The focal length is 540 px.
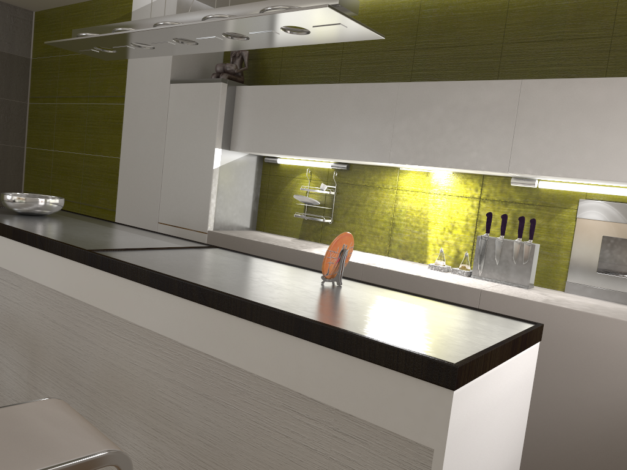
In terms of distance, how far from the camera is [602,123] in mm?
2300

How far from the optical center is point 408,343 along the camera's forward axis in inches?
50.9

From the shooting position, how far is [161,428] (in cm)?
209

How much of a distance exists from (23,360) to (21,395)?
0.18m

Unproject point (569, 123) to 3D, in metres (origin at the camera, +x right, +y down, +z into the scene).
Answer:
(1.12, -0.49, 2.38)

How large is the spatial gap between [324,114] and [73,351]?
1.84 m

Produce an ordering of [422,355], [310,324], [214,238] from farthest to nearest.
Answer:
[214,238] → [310,324] → [422,355]

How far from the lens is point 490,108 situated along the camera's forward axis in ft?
8.51

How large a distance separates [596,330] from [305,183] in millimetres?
2061

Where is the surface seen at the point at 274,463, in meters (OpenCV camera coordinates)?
(-0.12, 0.73, 1.73)

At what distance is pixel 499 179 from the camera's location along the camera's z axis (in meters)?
2.90

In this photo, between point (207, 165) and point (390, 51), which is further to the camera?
point (207, 165)

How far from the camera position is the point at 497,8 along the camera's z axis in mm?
2902

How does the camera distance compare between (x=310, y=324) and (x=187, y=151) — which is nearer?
(x=310, y=324)

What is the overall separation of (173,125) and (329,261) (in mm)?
2374

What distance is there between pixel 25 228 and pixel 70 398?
0.80m

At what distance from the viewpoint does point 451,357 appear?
121 centimetres

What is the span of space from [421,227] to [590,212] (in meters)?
0.90

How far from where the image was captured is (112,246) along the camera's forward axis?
2.22m

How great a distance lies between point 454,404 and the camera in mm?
1164

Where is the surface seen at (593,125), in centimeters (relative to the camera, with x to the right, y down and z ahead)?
(120, -47, 232)

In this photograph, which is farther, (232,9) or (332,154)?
(332,154)

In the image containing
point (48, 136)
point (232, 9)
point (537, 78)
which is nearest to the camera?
point (232, 9)
